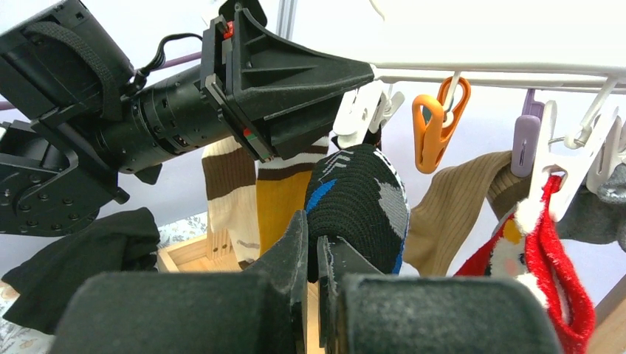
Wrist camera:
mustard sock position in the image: (280, 199)
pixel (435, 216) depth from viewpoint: 0.279 meters
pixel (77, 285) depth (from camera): 0.497 meters
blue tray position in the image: can't see any blue tray
